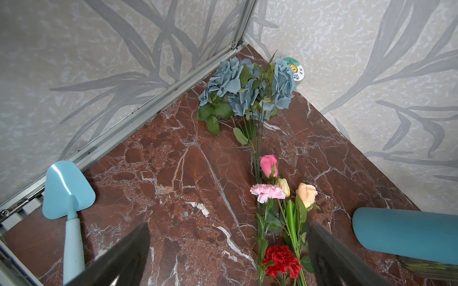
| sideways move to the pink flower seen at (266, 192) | 0.079m to the right. |
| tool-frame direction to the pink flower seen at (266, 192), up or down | Down. |
